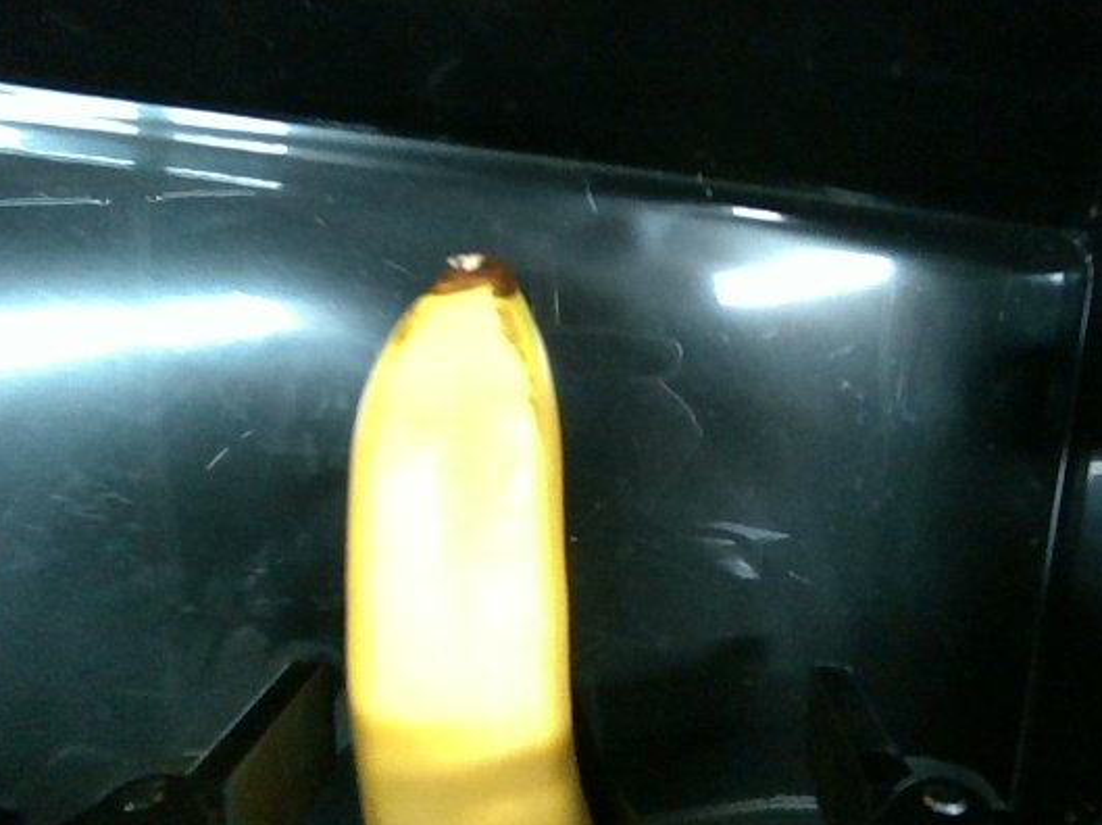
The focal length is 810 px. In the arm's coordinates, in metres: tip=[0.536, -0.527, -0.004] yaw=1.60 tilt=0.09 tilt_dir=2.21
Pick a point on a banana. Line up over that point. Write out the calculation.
Banana: pixel (459, 584)
Spot straight below the gripper: (570, 710)
Gap right in the picture ≈ -0.017 m
Gap up in the picture ≈ 0.037 m
Picture right, in the arm's axes = (cos(yaw), sin(yaw)) = (cos(1.60), sin(1.60)) = (-0.029, 1.000)
Picture up, in the arm's axes = (-sin(yaw), cos(yaw)) = (-1.000, -0.029)
Move = gap right × picture right + gap up × picture up = -0.017 × (-0.029, 1.000) + 0.037 × (-1.000, -0.029) = (-0.037, -0.018) m
New position = tip + move = (0.536, -0.527) + (-0.037, -0.018) = (0.499, -0.545) m
Length of the move = √((-0.037)² + (-0.018)²) = 0.041 m
Lined up to begin with (within 0.02 m)? 0.041 ≥ 0.02, so no
